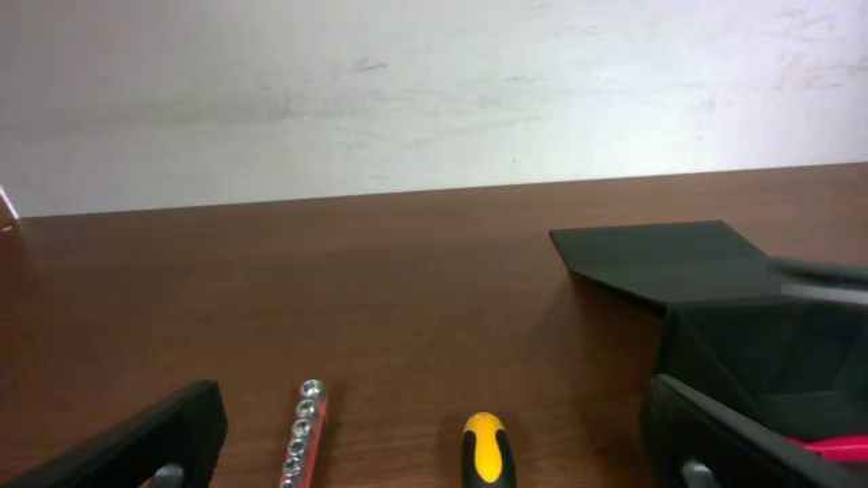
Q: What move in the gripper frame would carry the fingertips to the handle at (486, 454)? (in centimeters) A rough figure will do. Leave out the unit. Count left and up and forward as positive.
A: [-3, -13, 9]
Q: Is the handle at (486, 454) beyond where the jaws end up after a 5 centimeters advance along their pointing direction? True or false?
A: true
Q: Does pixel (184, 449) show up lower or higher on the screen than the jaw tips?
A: lower
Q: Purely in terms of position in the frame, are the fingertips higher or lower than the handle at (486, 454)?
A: higher
